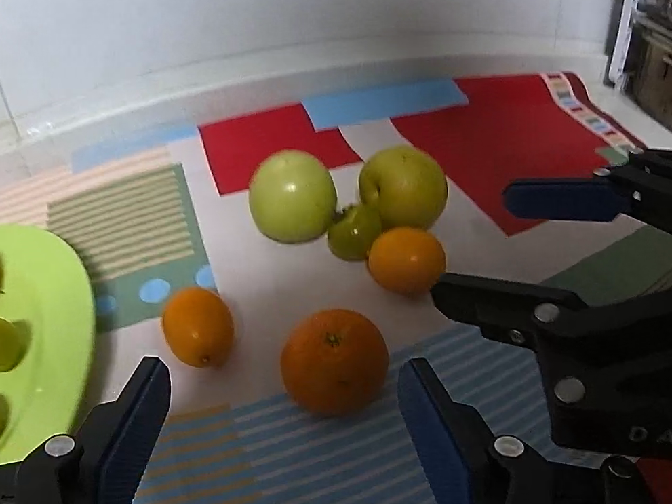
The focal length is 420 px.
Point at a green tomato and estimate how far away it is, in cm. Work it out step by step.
Location: (353, 233)
Edge pixels: (339, 258), (368, 207)
Apparent size = sqrt((368 - 339)**2 + (258 - 207)**2) = 59 px
Real size ~ 3.0 cm
Depth = focal length * real size / apparent size = 420 * 3.0 / 59 = 21.4 cm
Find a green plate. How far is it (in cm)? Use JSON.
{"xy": [54, 294], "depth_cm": 19.6}
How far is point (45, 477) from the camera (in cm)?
6.0
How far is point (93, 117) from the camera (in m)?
0.29
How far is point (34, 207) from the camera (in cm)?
27.0
